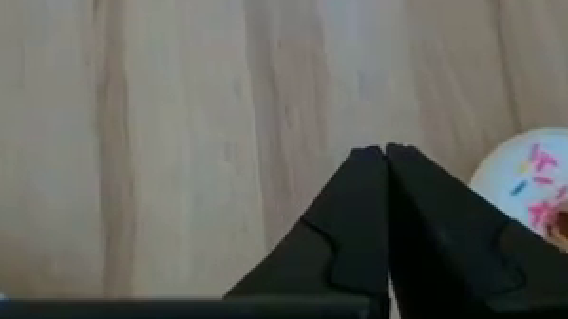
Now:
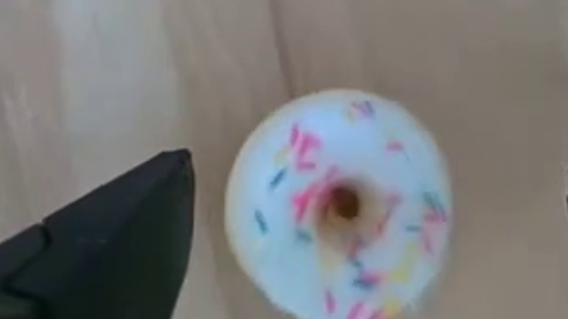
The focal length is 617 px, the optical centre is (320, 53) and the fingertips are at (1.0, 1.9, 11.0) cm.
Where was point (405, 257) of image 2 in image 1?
out of view
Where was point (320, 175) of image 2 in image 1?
[553, 193]
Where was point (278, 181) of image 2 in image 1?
[518, 190]
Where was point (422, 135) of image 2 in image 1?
out of view
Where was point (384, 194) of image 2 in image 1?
out of view
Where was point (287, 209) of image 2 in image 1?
[525, 214]
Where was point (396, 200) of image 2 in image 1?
out of view
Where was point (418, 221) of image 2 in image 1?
out of view
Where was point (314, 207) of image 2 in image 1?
[545, 220]
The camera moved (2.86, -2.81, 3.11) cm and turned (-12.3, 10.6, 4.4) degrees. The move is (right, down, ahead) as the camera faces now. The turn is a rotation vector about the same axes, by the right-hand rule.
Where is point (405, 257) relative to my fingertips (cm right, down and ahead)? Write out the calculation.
Same point in image 1: out of view, so can't triangulate
Estimated depth ≈ 12.6 cm
Right of the camera = (x - centre x) × depth / focal length = (405 - 320) × 12.6 / 617 = 1.7 cm
Down from the camera = (y - centre y) × depth / focal length = (257 - 53) × 12.6 / 617 = 4.2 cm
Offset = (right, down, depth) - fingertips = (1.7, 4.2, 12.6) - (1.0, 1.9, 11.0) = (0.7, 2.3, 1.6) cm
Would the fingertips close on that exact spot? no
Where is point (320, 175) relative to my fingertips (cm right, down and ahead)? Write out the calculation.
Same point in image 1: (553, 193)
Lens distortion: small
Corrected for the turn = (553, 193) rotated by (12.3, -10.6, -4.4) degrees = (430, 42)
Disparity in y = 42 - 175 = -133 px
Pixels from centre = 42 - 53 = -11 px
Depth = (focal length × move down - pixels from centre × move ahead) / disparity = (617 × (-2.81) - (-11) × 3.11) / (-133) = (-1733.77 - (-34.21)) / (-133) = -1699.56 / (-133) = 12.8 cm
Right of the camera = (x - centre x) × depth / focal length = (320 - 320) × 12.8 / 617 = 0.0 cm
Down from the camera = (y - centre y) × depth / focal length = (175 - 53) × 12.8 / 617 = 2.5 cm
Offset = (right, down, depth) - fingertips = (0.0, 2.5, 12.8) - (1.0, 1.9, 11.0) = (-1.0, 0.6, 1.8) cm
Would the fingertips close on that exact spot? no
